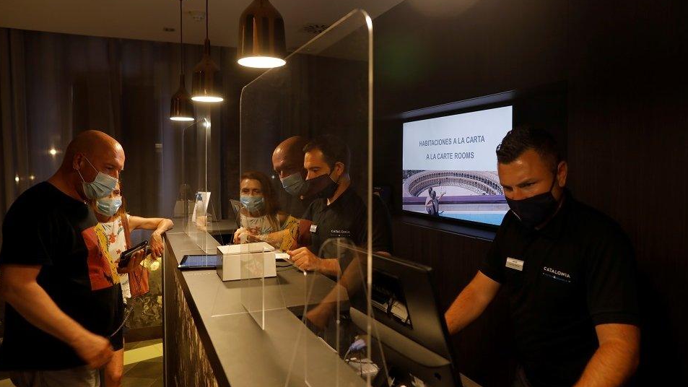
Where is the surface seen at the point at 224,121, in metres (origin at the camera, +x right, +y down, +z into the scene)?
(-1.34, -0.80, 5.18)

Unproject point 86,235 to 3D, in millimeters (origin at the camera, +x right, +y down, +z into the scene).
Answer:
(-1071, 173, 1927)

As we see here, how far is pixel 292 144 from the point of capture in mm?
1340

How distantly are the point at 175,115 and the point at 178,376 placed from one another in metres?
1.97

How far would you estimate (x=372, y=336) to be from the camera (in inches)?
40.8

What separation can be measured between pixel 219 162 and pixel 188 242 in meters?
2.04

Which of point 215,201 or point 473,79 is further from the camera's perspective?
point 215,201

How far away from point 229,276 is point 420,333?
1242mm

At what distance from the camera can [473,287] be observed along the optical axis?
6.39ft

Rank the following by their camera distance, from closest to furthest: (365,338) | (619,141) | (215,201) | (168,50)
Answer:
1. (365,338)
2. (619,141)
3. (215,201)
4. (168,50)

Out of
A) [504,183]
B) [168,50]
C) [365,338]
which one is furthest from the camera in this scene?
[168,50]

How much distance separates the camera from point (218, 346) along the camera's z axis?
1.33m

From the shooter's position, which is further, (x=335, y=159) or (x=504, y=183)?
(x=504, y=183)

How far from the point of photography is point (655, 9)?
2.04 meters

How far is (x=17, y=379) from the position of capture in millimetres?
1889

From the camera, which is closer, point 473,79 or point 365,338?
point 365,338

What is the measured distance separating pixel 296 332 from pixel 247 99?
3.01ft

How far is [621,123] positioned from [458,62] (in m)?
1.41

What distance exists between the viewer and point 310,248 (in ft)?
4.13

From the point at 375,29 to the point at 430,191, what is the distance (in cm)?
177

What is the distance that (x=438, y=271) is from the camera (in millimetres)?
3546

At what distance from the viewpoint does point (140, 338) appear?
450cm

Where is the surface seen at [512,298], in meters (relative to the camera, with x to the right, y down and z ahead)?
(0.68, 0.42, 1.86)
